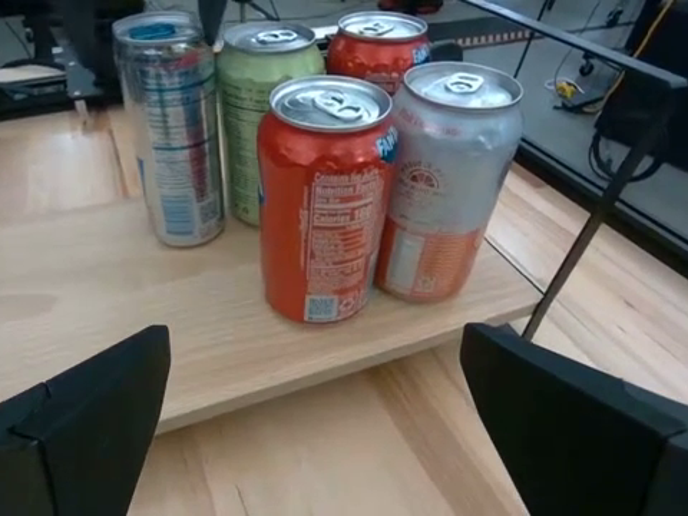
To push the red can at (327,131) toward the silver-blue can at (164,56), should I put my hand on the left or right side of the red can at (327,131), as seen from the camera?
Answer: right
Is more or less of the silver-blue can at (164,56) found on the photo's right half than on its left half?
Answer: less
